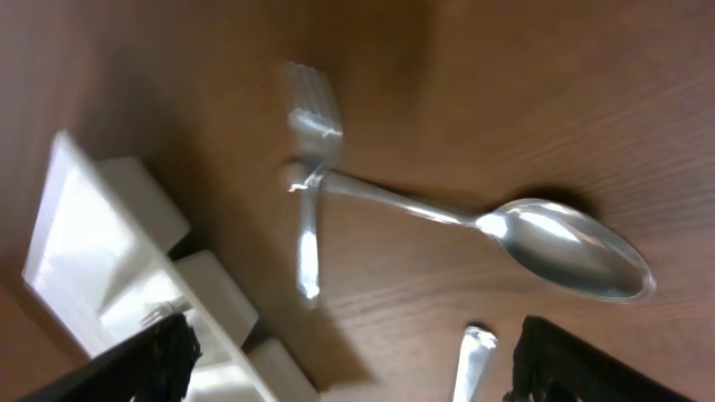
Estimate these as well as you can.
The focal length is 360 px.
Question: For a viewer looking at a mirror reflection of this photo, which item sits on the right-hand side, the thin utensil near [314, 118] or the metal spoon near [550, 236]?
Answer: the thin utensil

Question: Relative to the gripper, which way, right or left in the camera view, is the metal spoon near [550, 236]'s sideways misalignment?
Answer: right

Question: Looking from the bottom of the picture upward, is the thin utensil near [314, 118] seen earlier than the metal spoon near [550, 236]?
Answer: no

